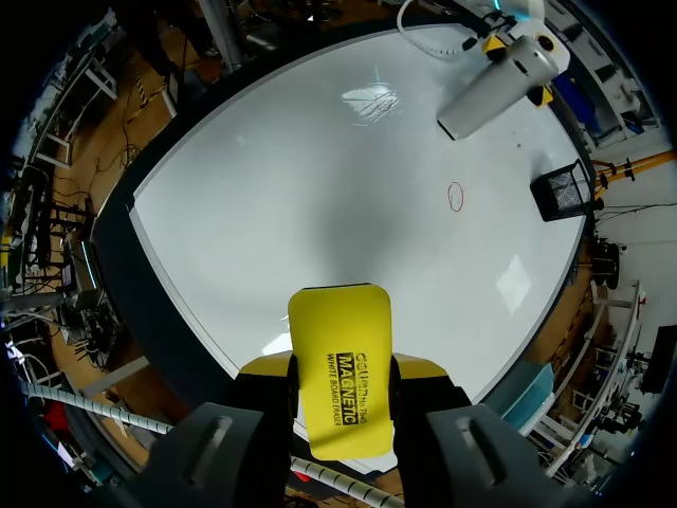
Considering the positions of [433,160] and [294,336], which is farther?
[433,160]

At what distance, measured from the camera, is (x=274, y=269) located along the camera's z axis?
232 millimetres

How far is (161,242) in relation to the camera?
0.220 m

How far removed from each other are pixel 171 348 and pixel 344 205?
0.974ft

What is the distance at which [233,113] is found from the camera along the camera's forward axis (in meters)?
0.230

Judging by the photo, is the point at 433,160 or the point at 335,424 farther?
the point at 433,160

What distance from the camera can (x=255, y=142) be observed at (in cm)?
23.2

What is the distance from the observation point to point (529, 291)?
259 mm

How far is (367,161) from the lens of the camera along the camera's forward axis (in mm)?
242

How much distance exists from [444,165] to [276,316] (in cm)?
27.6

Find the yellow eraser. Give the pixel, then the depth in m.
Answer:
(341, 361), 0.096 m

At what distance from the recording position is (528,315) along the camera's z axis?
0.258 m

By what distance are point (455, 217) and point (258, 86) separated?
329 millimetres

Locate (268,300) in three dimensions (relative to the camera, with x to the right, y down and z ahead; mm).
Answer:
(-82, 45, 230)

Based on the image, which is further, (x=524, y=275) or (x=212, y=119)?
(x=524, y=275)

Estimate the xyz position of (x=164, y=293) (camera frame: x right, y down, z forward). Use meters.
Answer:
(-0.234, 0.045, 0.219)

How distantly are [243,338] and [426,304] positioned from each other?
0.707 feet

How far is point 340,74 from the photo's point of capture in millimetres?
242
